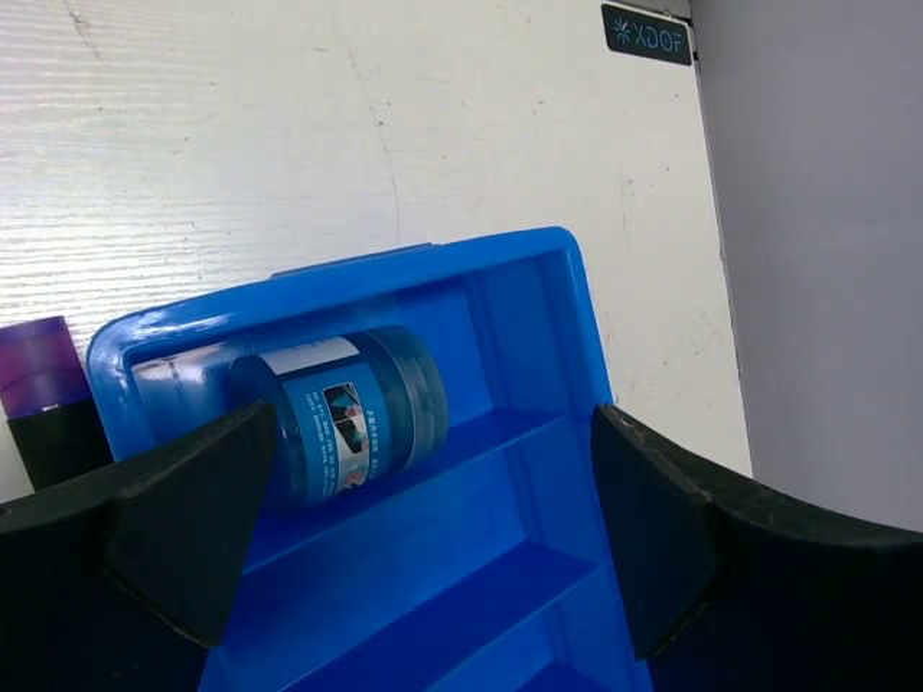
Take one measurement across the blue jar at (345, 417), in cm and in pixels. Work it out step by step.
Physical span ≈ 5.8 cm
Opposite edges: (315, 342), (370, 480)
Apparent span = √((370 − 315)² + (480 − 342)²) = 149 px
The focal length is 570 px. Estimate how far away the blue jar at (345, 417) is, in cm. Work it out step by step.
Distance = focal length × physical span / apparent span = 570 × 5.8 / 149 = 22.2 cm
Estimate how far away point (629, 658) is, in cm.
29.0
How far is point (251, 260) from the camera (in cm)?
25.9
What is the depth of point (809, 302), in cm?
49.0
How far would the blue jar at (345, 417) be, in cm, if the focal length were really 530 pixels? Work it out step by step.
Distance = focal length × physical span / apparent span = 530 × 5.8 / 149 = 20.6 cm
